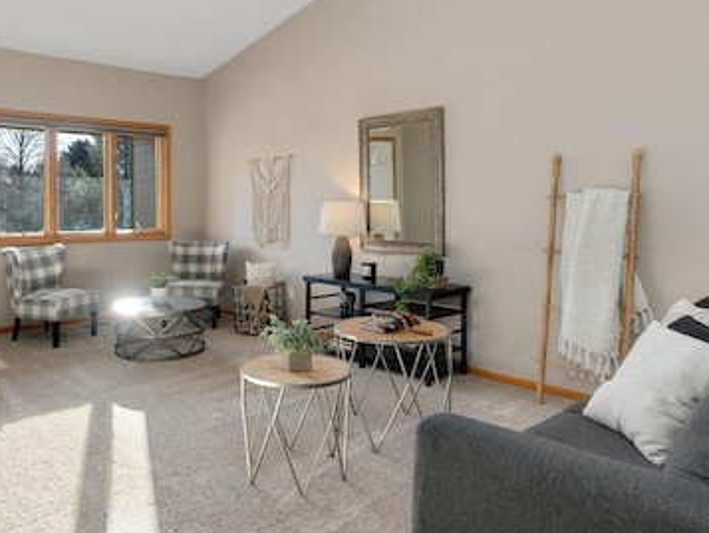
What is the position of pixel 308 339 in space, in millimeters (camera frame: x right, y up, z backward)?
(-202, -296, -2496)

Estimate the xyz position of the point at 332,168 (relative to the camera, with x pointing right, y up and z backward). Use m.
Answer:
(-0.21, 0.85, -5.09)

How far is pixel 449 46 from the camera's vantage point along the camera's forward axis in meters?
4.25

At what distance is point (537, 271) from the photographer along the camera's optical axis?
402cm

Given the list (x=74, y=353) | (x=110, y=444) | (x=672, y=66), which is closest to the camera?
(x=110, y=444)

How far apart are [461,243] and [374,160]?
3.24ft

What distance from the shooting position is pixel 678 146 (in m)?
3.45

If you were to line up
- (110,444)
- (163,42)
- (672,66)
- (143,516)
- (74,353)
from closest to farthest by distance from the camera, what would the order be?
(143,516) → (110,444) → (672,66) → (74,353) → (163,42)

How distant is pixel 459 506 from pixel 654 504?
0.41 m

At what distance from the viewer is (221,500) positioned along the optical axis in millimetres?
2350

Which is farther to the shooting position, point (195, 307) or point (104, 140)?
point (104, 140)

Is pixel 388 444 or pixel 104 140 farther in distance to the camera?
pixel 104 140

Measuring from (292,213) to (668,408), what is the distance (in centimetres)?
388

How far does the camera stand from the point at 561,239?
389 cm

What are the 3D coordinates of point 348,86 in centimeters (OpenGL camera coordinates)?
(-7, 149, -490)

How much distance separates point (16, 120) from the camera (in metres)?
4.94

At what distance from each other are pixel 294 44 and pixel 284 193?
1.36 m

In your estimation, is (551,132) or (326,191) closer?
(551,132)

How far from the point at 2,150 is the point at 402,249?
3635mm

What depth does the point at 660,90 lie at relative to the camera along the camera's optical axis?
3474 mm

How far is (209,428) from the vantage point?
3.08 m

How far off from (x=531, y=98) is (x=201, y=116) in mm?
3690

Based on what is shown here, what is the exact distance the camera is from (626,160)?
11.9 feet
